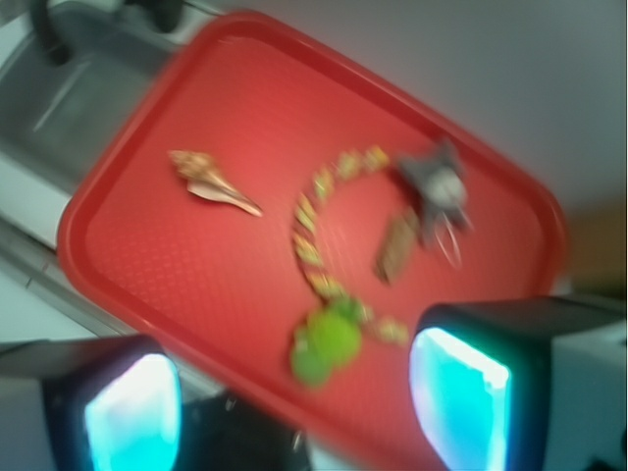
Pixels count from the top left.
Input: Work out how far the spot at <184, 321> is from the camera's viewpoint. In centimeters, please.
Output: ~26cm
Input: How far from the camera would you say the shell is? In centimeters, please.
Output: ~25cm
Input: The tray @ <177, 286> — depth? In centimeters, please.
Output: ~26cm
